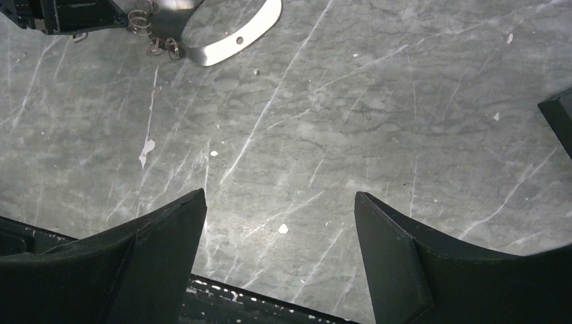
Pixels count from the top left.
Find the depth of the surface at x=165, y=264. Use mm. Close to 102 millimetres.
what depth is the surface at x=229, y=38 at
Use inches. Roughly 11.9 inches from the viewpoint.
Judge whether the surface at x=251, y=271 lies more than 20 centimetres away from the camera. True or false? True
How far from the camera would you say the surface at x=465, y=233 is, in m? I'd say 0.257 metres.
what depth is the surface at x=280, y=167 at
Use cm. Around 29.3 centimetres.
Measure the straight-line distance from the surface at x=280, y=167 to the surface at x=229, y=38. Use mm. Estimated: 144 millimetres.
